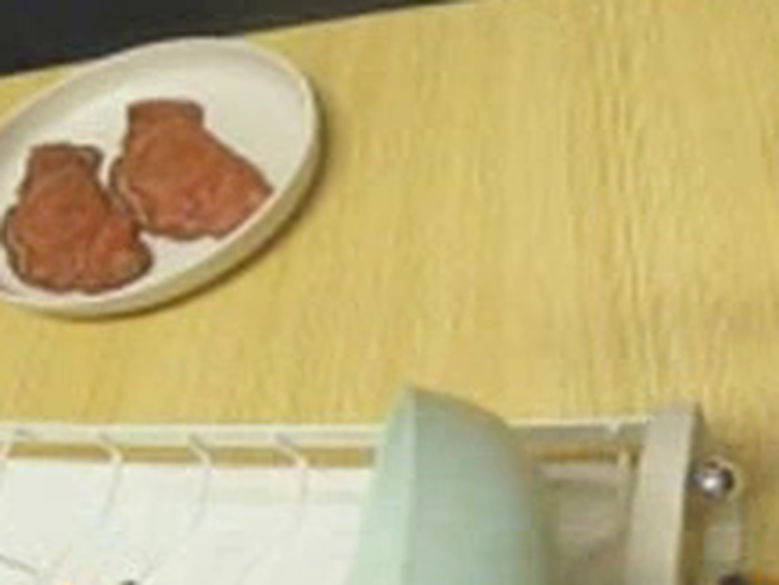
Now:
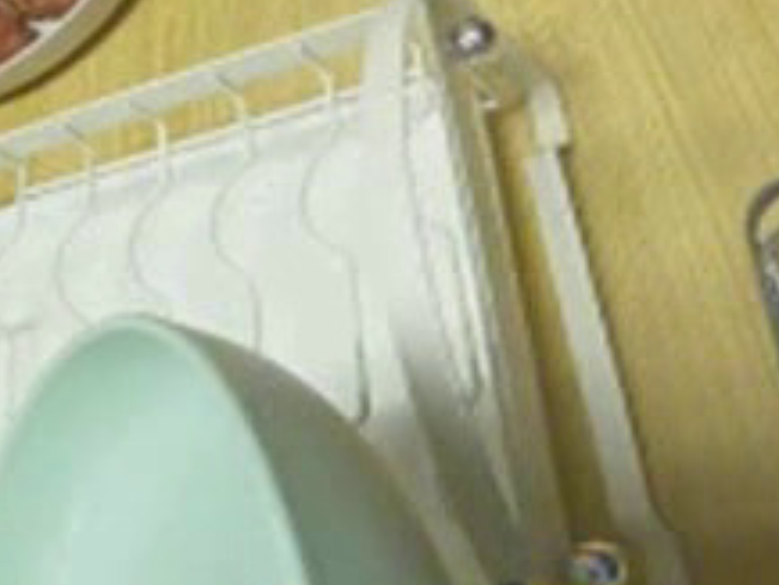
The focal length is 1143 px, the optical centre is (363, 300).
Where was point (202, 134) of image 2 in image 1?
[316, 451]
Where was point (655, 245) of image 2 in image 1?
out of view
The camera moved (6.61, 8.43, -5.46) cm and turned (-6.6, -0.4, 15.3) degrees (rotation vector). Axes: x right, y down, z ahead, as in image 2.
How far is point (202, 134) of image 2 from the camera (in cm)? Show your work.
Same point in image 1: (316, 451)
Lens distortion: small
With the camera's turn undone = (316, 451) rotated by (6.6, 0.4, -15.3) degrees = (348, 326)
Shift in y = 326 - 134 = 192 px
Pixels from centre = 326 - 300 = 26 px
Depth = (focal length * move down - pixels from centre * move ahead) / shift = (1143 * 8.43 - 26 * (-5.46)) / 192 = (9635.49 - (-141.96)) / 192 = 9777.45 / 192 = 50.9 cm
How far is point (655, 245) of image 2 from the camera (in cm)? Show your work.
Same point in image 1: out of view, so can't triangulate
Depth ~ 38.8 cm
